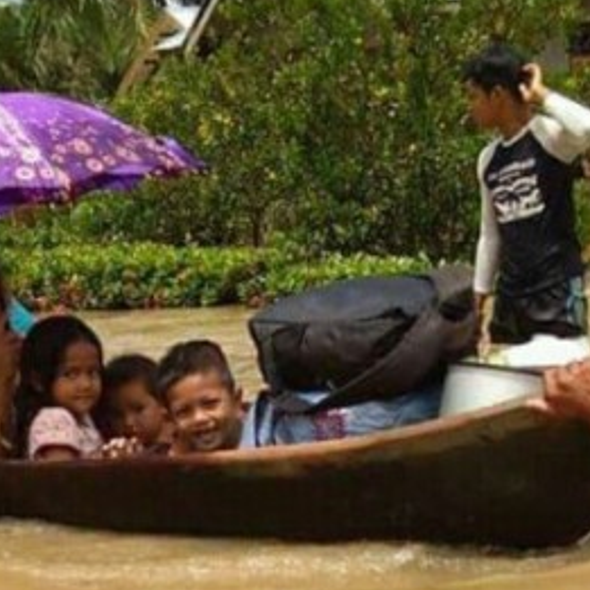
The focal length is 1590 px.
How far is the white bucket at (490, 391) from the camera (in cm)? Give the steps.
Endpoints: (441, 394), (542, 370)
Physical size ≈ 24.5 cm
Size in pixels = √((542 - 441)² + (394 - 370)²) = 104 px
Depth = focal length · physical size / size in pixels = 1590 · 24.5 / 104 = 374.6 cm
